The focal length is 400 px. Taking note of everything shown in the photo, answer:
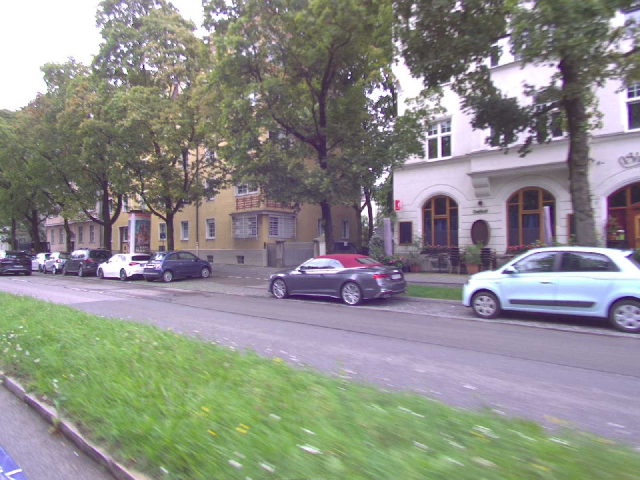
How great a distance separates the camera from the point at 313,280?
11.9m

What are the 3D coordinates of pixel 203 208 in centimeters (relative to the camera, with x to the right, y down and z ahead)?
(-948, -247, 3186)

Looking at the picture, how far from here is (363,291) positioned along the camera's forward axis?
10.9 metres

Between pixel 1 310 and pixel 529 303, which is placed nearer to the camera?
pixel 1 310

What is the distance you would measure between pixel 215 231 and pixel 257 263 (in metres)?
5.31

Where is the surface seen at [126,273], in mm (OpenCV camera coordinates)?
(-9839, 1656, 19703)

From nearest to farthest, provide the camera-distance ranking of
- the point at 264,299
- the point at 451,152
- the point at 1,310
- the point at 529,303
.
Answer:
the point at 1,310 → the point at 529,303 → the point at 264,299 → the point at 451,152

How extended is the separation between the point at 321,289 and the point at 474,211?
33.9 feet

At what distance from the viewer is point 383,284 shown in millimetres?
10956

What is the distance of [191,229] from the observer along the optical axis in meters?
33.0

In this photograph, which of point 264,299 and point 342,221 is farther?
point 342,221

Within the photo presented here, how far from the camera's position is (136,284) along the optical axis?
19.4 metres

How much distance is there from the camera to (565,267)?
847 cm

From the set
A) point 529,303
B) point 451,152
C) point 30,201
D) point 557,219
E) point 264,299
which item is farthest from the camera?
point 30,201

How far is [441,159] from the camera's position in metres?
19.9

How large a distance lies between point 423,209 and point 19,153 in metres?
24.4

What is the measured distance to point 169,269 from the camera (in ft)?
61.8

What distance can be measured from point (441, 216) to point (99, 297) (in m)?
15.3

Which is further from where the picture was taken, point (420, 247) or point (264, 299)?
point (420, 247)

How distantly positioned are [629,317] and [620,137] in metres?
11.0

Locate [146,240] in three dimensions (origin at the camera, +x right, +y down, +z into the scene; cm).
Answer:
(-1108, 2, 2487)

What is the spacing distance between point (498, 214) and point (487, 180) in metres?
1.54

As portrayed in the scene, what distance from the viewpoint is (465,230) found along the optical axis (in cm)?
1907
